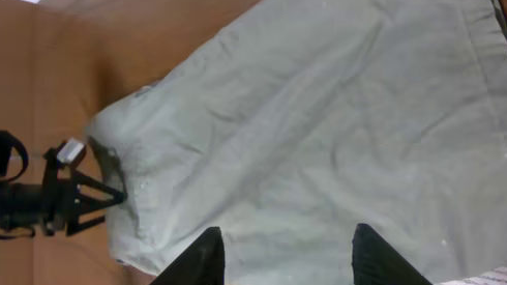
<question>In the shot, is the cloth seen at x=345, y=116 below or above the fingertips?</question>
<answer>above</answer>
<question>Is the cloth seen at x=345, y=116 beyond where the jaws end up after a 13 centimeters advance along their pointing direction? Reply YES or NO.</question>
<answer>YES</answer>
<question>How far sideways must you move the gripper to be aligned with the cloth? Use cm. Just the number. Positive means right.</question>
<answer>5</answer>
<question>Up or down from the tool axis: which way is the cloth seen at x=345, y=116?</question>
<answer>down</answer>
